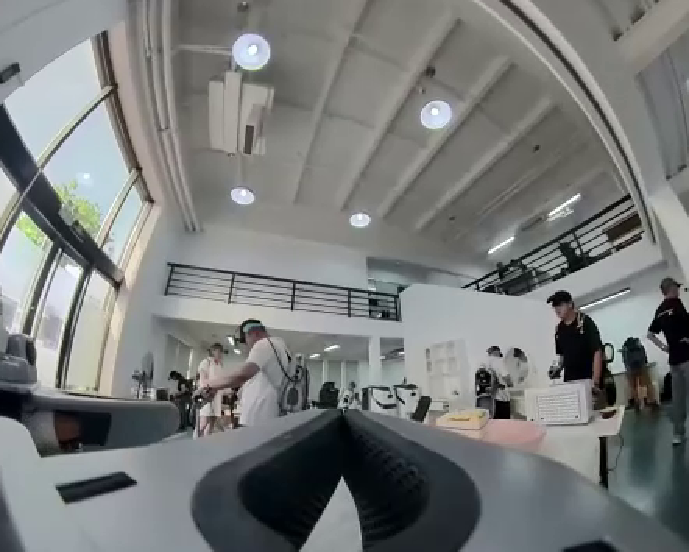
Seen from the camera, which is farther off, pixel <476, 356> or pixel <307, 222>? pixel <307, 222>
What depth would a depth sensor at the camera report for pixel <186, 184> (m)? 4.18
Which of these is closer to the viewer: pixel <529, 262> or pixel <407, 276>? pixel <529, 262>
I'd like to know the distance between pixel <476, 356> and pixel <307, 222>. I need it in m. 5.09
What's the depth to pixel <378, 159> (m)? 4.97
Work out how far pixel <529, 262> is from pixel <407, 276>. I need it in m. 3.39
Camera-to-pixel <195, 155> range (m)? 4.32
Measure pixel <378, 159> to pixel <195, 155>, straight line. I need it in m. 3.98
